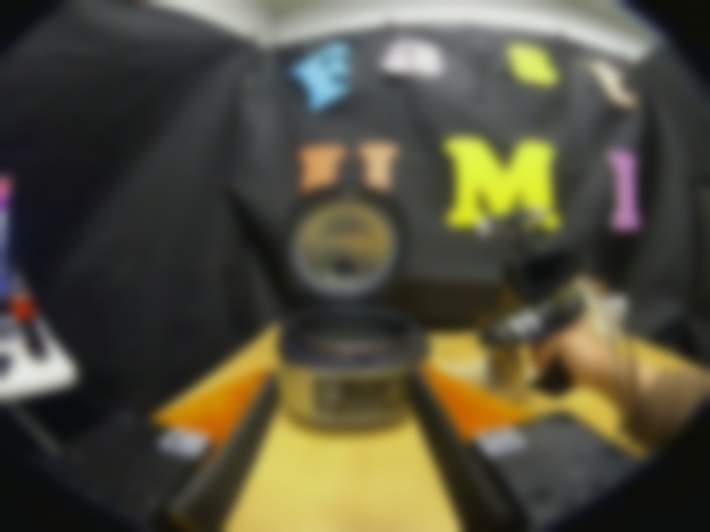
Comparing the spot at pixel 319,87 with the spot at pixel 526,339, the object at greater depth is the spot at pixel 319,87.
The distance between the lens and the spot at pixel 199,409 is 9 centimeters.
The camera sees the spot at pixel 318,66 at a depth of 76 centimeters.
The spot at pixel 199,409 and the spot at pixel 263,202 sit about 81 centimeters from each other.
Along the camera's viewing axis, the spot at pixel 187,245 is 76 centimeters out.
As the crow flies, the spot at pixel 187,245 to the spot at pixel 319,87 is 76 centimeters.
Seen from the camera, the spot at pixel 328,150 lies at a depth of 79 centimeters.
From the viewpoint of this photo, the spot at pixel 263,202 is 81 centimeters away.
